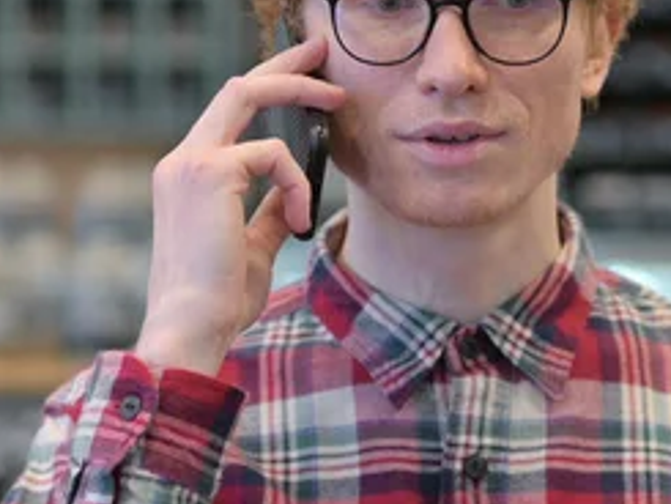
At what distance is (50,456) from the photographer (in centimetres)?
143

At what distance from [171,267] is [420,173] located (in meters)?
0.16

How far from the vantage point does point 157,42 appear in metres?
8.93

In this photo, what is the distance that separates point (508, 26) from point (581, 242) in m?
0.21

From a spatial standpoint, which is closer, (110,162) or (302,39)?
(302,39)

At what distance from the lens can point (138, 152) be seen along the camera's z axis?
917cm

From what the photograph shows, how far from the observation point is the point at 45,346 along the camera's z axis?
5.09 metres

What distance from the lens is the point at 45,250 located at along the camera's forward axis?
5343 millimetres

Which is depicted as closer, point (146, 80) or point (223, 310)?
point (223, 310)

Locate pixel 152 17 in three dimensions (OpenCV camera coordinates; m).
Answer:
(-0.75, -0.95, 8.97)

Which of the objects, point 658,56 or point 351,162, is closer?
point 351,162

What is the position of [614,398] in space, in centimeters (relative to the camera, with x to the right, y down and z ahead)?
(18, 10, 142)

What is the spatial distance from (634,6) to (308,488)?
405mm

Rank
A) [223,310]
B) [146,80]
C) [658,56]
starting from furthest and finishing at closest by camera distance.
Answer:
1. [146,80]
2. [658,56]
3. [223,310]

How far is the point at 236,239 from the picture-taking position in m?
1.33

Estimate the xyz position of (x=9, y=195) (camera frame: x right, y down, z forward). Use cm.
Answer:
(-82, -14, 554)

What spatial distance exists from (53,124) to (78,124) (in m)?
0.10

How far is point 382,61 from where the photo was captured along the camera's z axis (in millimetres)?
1354

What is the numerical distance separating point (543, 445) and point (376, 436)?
0.35 ft

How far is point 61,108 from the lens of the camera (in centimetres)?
895

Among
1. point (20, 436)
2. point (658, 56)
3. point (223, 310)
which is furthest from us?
point (658, 56)

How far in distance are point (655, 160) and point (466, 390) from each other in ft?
18.4

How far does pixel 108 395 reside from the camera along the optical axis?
4.22 ft
